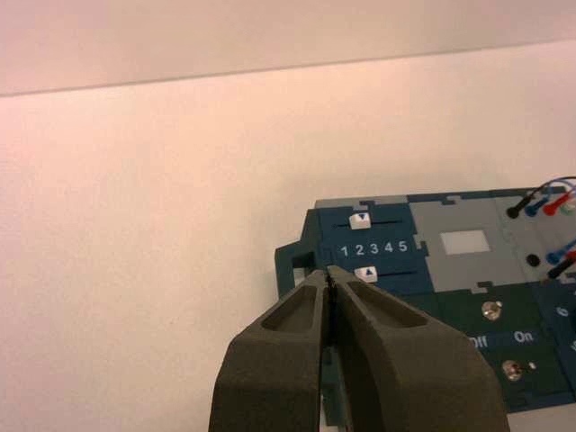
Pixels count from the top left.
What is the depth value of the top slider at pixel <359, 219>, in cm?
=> ~38.3 cm
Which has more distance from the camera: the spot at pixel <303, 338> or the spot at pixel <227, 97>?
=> the spot at pixel <227, 97>
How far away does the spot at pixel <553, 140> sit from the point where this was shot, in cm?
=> ~59.4 cm
